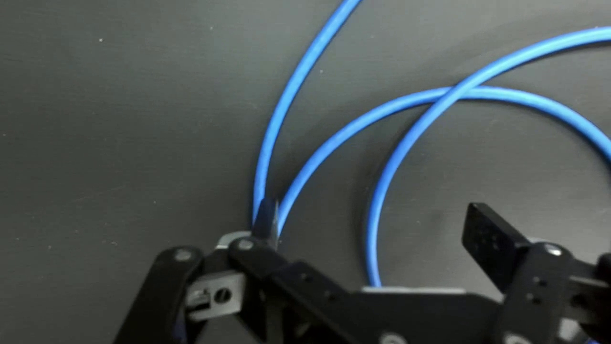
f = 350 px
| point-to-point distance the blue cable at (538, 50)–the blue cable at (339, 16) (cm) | 9.3 |
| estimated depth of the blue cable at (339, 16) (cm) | 15.8 |
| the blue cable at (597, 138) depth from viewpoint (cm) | 17.1 |
